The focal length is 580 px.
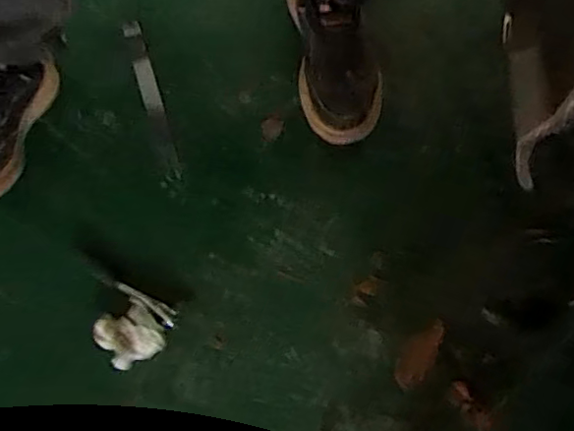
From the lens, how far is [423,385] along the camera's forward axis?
66.3 centimetres

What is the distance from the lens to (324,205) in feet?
2.363

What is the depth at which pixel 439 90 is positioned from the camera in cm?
76.6

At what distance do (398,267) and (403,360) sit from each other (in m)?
0.110

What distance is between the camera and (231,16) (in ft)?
2.646

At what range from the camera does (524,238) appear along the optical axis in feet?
2.330

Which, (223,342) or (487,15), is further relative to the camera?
(487,15)

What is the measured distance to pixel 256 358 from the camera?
0.660 metres

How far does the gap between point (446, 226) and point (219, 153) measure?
29.6 centimetres

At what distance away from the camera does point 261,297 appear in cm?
68.3

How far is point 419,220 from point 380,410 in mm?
230

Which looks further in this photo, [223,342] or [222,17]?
[222,17]

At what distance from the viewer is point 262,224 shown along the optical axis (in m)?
0.707

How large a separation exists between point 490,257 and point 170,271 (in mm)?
385

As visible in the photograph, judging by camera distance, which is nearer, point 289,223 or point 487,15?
point 289,223

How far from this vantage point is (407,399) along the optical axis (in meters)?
0.658

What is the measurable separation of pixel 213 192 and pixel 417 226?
254 millimetres

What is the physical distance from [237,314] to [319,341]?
3.95 inches

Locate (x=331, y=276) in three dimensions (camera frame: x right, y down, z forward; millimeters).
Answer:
(53, 72, 693)

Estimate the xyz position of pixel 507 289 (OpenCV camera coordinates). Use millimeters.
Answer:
(264, 89, 695)

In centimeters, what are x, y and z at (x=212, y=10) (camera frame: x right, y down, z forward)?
(-10.2, -28.2, 80.4)
